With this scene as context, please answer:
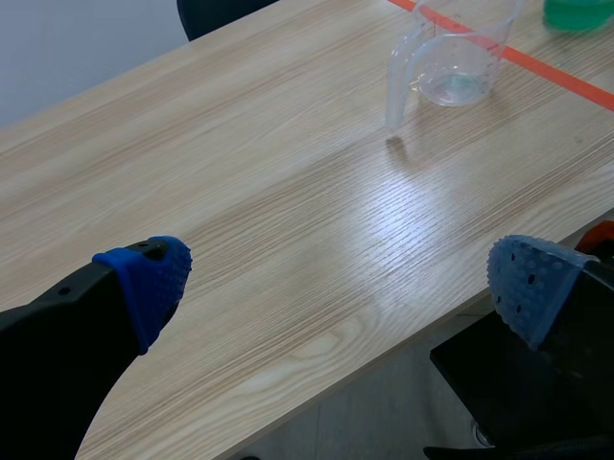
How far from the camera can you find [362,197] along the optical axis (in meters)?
0.352

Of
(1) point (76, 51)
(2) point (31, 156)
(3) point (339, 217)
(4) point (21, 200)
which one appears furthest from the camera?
(1) point (76, 51)

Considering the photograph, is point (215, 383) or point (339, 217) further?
point (339, 217)

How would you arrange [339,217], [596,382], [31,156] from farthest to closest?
[31,156], [339,217], [596,382]

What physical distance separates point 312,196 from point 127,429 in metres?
0.243

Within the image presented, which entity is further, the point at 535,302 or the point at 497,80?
the point at 497,80

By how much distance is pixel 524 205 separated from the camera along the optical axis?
312mm

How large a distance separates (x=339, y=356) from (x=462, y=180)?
193 millimetres

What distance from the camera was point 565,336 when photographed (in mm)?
82

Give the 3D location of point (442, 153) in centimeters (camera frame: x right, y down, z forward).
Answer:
(12.8, -8.1, 36.3)

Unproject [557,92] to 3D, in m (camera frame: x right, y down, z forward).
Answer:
(0.251, -0.147, 0.377)

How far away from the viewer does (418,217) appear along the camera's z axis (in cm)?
32.7

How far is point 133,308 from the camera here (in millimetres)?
88

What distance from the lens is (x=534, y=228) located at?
0.298 m

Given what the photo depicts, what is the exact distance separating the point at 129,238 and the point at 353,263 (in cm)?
23.3

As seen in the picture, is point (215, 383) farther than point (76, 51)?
No

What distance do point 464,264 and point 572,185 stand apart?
120mm

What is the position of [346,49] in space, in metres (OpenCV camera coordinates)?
(0.050, -0.253, 0.504)

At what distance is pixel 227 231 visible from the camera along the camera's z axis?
362 mm

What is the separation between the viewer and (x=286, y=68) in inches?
19.93

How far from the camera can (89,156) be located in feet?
1.579

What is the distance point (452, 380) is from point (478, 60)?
1.189 ft

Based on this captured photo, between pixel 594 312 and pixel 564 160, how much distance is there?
31.5 centimetres
